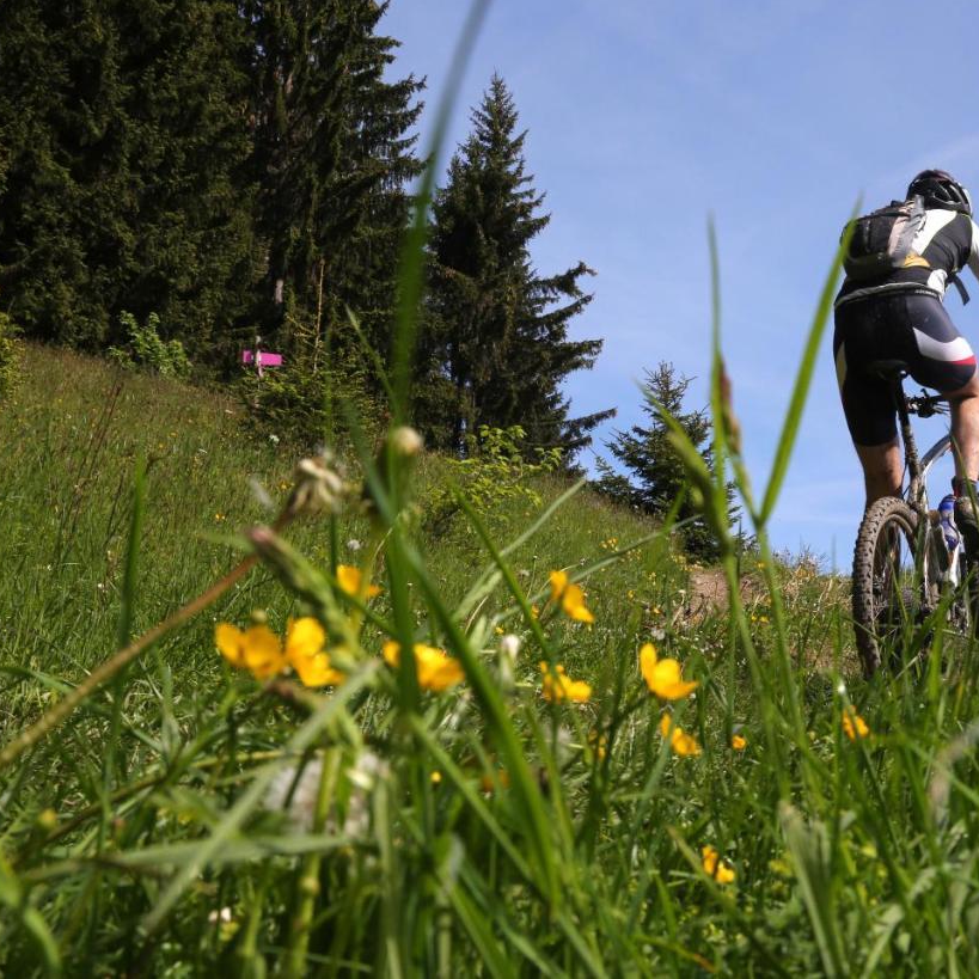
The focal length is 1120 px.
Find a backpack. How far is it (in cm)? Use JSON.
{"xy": [883, 248], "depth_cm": 442.8}
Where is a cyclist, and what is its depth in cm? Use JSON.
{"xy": [928, 344], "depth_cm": 431.6}
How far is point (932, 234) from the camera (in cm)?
452.1
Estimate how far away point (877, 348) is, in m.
4.439
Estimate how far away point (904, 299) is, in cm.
436.7
